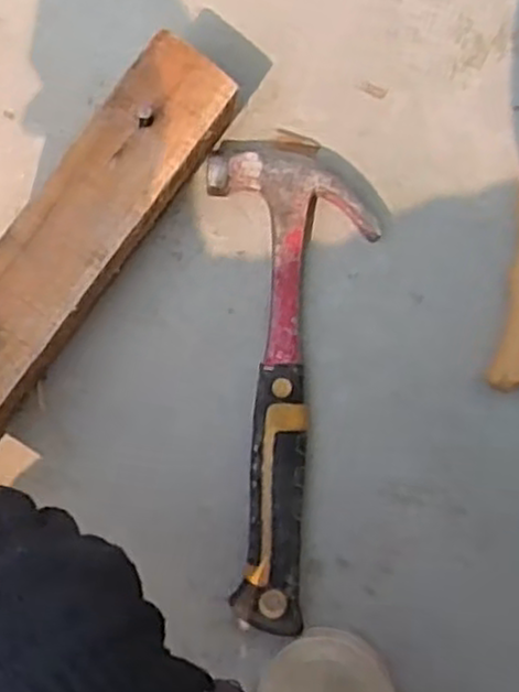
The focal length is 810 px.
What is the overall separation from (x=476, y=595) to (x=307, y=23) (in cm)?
36.0

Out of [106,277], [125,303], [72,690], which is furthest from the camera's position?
[125,303]

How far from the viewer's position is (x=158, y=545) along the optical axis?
0.496 metres

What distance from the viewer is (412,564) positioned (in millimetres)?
498

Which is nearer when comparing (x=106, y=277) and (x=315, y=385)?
(x=106, y=277)

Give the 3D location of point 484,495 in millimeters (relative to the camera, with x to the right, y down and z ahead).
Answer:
(136, 91, 494)

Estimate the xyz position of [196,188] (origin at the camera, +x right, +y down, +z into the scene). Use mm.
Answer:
(-38, -95, 493)

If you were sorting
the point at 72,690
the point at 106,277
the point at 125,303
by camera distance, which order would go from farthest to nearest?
the point at 125,303, the point at 106,277, the point at 72,690

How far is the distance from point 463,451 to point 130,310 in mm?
219

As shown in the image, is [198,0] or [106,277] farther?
[198,0]

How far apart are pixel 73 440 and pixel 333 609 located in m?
0.190

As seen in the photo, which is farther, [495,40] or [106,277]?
[495,40]

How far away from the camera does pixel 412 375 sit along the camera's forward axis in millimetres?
498

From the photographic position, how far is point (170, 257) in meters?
0.490

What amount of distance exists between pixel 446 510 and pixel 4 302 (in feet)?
0.942

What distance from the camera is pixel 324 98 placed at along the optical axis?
1.618 feet

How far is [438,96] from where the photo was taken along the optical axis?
0.499 metres

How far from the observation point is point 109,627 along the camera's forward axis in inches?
12.28

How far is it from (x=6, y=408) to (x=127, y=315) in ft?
0.319

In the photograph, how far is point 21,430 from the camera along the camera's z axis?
48.9 centimetres

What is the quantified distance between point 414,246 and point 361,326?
0.188ft

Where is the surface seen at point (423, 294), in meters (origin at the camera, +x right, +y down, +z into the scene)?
(0.099, -0.031, 0.497)

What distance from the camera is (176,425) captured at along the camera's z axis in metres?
0.496
